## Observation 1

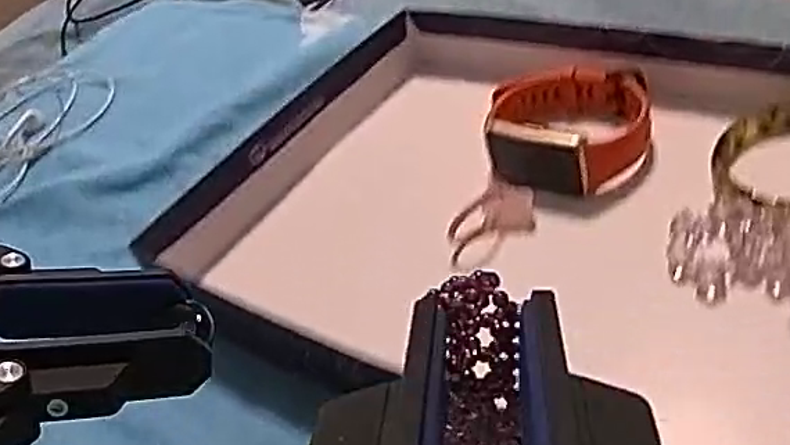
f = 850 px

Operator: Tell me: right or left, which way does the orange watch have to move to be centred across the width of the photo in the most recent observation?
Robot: Left.
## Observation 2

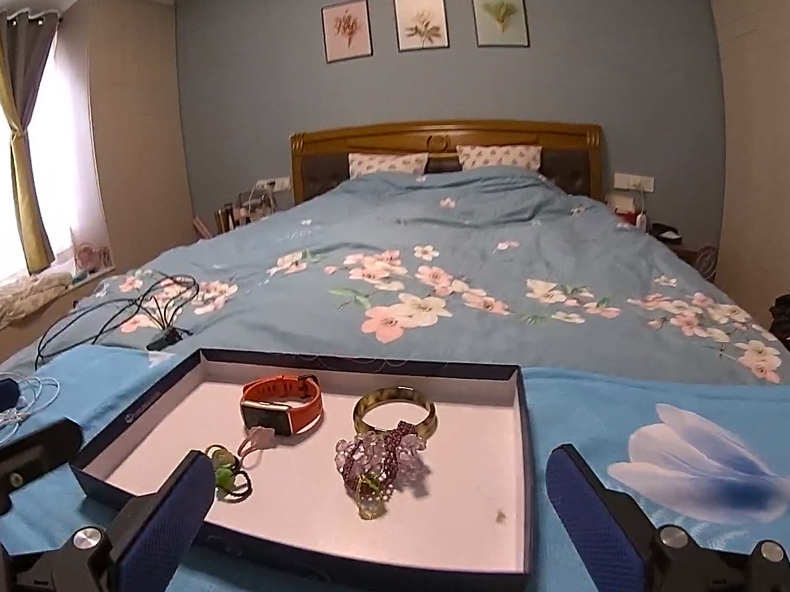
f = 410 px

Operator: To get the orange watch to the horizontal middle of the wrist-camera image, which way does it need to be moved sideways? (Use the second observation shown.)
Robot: Right.
